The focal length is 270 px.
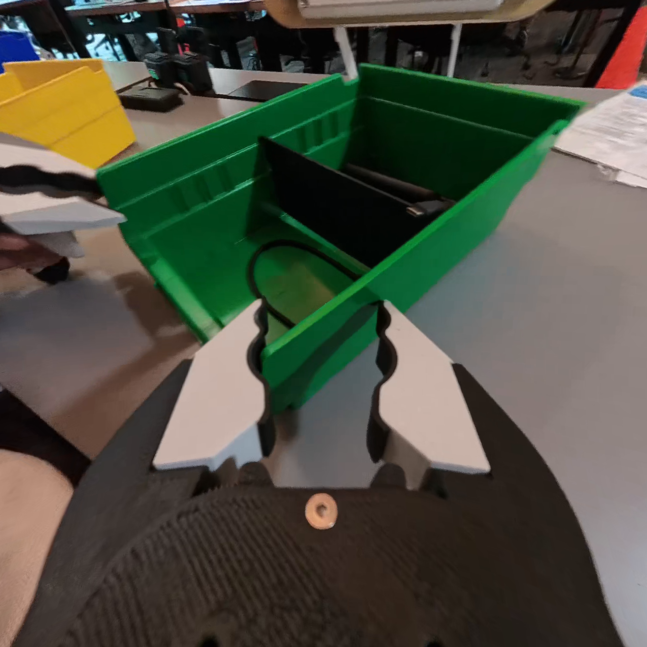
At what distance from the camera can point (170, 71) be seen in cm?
59.8

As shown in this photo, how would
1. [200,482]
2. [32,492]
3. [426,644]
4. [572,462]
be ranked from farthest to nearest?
[32,492] > [572,462] > [200,482] > [426,644]

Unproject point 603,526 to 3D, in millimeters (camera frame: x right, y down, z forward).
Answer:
(144, 105, 140)

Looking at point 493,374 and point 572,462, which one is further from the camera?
point 493,374

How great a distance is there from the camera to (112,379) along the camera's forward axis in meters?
0.214

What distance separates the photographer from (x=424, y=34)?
1628mm

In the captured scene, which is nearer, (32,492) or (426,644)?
(426,644)

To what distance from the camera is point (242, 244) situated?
0.942 ft

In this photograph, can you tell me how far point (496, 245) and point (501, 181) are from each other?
0.116 m

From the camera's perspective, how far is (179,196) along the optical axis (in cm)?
23.1

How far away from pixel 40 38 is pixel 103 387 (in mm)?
4791

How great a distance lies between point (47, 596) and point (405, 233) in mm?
202

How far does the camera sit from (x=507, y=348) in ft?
0.658

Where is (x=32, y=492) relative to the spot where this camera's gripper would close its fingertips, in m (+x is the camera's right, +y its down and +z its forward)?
(-0.202, 0.131, 0.036)

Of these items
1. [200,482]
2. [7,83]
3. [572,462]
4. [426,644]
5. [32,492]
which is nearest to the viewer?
[426,644]

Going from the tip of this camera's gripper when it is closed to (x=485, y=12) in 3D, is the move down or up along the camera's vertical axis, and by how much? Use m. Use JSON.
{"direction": "up", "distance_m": 0.294}

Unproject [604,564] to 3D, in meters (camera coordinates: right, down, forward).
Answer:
(0.137, 0.117, 0.132)

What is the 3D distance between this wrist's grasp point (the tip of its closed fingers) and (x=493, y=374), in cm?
13.5

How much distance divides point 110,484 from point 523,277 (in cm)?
29.3

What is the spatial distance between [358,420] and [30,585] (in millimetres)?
216

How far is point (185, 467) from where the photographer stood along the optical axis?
6.1 centimetres

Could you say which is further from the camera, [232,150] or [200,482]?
[232,150]

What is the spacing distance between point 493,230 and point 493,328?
0.105m

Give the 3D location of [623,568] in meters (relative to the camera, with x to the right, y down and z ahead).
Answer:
(0.144, 0.118, 0.131)

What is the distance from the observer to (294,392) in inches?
6.35

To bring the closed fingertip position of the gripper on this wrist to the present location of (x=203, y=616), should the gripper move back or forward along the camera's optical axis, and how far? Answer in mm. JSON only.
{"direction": "back", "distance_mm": 114}

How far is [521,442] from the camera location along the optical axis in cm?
6.7
